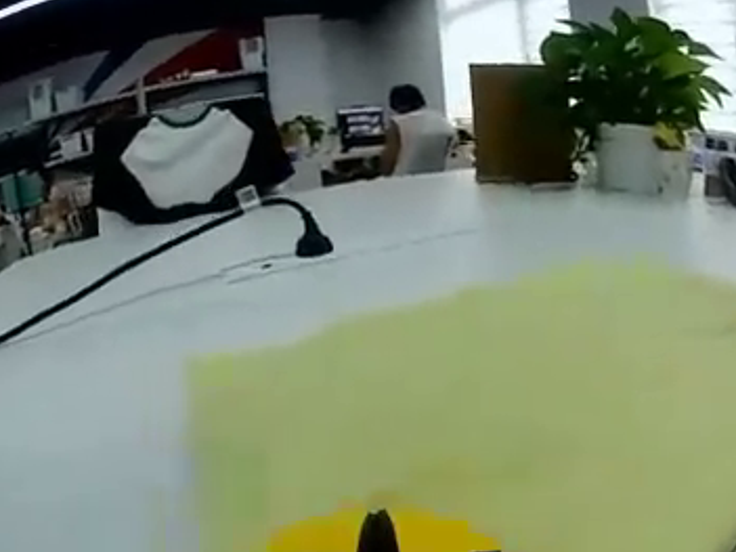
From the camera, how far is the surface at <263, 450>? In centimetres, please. I'd say 15.4 centimeters.
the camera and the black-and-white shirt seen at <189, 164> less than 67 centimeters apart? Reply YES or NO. NO
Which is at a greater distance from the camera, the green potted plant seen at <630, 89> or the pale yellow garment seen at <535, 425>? I'd go with the green potted plant.
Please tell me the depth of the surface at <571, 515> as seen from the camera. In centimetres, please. Somewhere near 10.4 centimeters.
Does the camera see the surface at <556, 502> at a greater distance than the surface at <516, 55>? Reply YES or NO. NO
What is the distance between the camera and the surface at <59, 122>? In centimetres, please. Somewhere near 391.8 centimeters.
